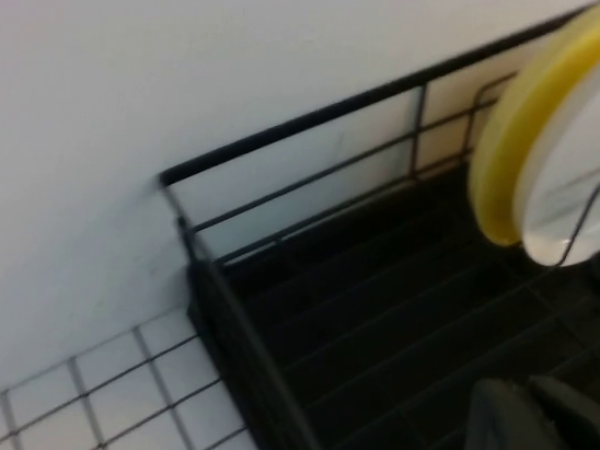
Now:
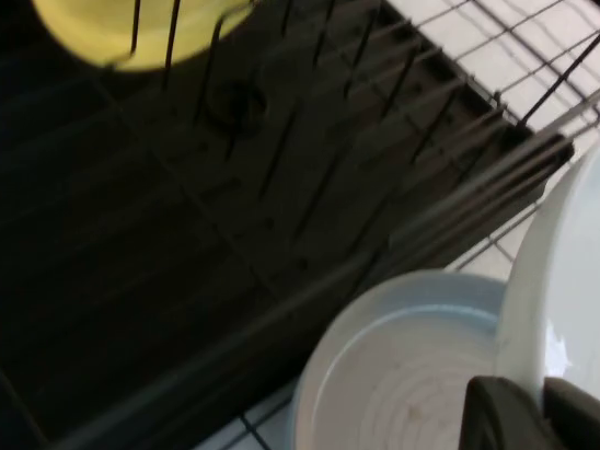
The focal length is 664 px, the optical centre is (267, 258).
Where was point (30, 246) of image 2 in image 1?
[455, 409]
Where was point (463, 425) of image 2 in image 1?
on the gripper
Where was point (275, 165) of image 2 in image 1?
out of view
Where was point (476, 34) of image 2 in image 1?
out of view
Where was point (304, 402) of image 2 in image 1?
out of view
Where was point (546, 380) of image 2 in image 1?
on the gripper
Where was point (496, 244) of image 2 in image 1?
out of view
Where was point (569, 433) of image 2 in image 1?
on the gripper
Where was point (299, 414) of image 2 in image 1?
out of view
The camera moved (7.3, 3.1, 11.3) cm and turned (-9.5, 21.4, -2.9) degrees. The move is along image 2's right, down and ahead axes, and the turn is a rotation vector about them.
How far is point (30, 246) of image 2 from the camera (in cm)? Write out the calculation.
In image 1: (455, 409)
Lens distortion: small
Without the rotation = (455, 409) rotated by (9.5, -21.4, 2.9) degrees = (196, 295)
Disparity in x = 196 - 30 = 166 px
Pixels from centre = 196 - 267 = -71 px
Depth = (focal length * move right - pixels from centre * move ahead) / disparity = (664 * 7.3 - (-71) * 11.3) / 166 = (4847.2 - (-802.3)) / 166 = 5649.5 / 166 = 34.0 cm
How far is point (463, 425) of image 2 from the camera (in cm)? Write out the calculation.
In image 1: it moves with the camera, so can't triangulate
Estimated depth ≈ 12.0 cm
